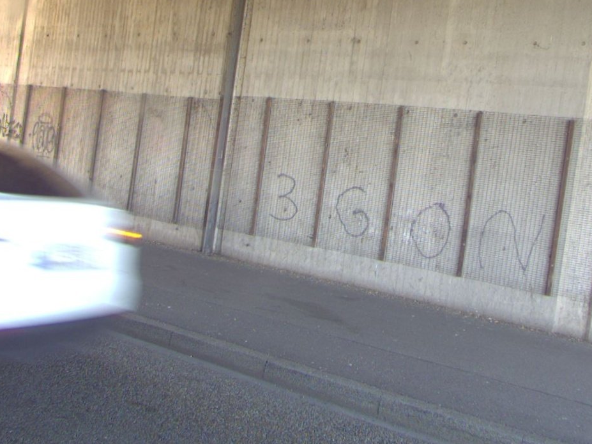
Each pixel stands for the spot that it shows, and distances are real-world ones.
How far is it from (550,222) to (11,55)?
35.2 feet

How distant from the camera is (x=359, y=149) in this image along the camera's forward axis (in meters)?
8.68

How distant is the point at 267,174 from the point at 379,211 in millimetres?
1864

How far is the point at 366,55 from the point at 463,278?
3184mm

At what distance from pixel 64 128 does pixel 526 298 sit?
8.65m

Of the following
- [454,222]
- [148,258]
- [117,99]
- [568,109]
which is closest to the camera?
[148,258]

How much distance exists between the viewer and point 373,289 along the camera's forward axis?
853 centimetres

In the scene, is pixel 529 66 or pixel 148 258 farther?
pixel 529 66

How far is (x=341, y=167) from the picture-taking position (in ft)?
28.8

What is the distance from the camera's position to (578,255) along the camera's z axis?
7297mm

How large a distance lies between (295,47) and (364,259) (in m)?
3.19

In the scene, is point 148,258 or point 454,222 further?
point 454,222

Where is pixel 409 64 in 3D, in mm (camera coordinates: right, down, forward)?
(1506, -2018, 8322)

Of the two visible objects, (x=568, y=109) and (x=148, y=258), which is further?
(x=568, y=109)

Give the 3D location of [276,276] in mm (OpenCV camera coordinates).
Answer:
(-263, 726, 8714)

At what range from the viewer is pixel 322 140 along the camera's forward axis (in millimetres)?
8958

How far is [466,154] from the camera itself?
7.94 m

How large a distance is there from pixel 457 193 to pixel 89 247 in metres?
5.34

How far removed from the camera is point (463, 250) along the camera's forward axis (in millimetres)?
7893

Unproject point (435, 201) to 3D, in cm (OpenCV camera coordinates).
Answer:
(181, -26, 812)

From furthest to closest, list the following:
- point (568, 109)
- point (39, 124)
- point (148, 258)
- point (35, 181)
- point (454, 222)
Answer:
point (39, 124) → point (454, 222) → point (568, 109) → point (148, 258) → point (35, 181)

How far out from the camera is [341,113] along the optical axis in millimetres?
8811

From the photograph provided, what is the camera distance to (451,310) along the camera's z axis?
26.0ft
